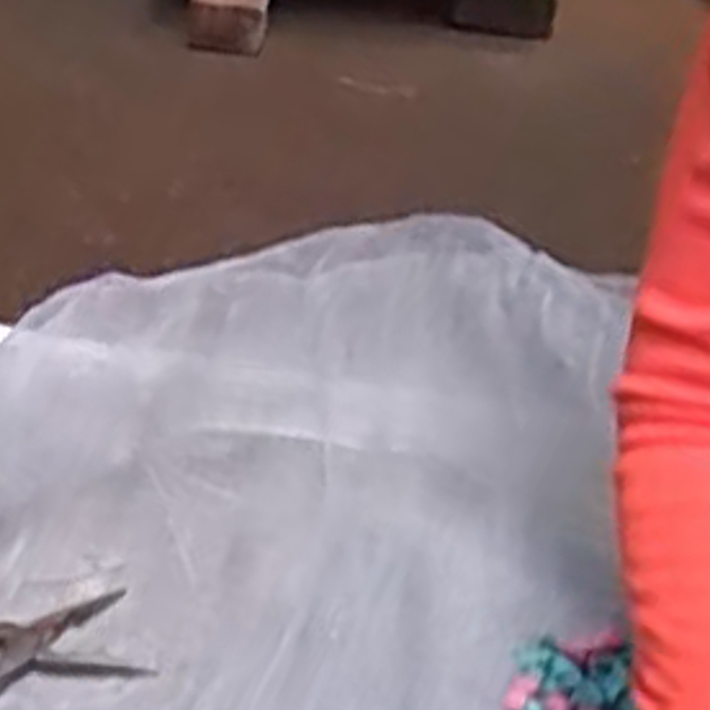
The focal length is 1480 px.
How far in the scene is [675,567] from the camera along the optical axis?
0.507 m

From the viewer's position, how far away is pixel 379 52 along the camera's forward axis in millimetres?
1532

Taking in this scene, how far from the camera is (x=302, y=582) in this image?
27.55 inches

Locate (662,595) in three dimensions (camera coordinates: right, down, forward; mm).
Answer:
(100, 79, 508)

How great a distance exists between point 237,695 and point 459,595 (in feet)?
0.388

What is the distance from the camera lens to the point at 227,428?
758 millimetres

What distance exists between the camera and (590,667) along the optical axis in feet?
2.203

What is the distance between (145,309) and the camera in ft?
2.488

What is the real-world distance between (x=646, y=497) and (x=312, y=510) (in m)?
0.254

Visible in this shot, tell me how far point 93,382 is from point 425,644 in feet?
0.715

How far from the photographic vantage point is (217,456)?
760mm

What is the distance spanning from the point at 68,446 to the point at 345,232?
190mm

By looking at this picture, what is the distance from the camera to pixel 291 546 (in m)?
0.722

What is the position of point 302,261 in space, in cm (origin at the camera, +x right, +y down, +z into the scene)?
(-2.9, -5.1, 80.0)

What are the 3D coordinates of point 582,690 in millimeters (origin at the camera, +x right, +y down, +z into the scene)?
(97, 144, 659)

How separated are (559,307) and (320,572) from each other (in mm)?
167

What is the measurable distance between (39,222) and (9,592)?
64.6 centimetres

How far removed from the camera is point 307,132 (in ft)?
4.456
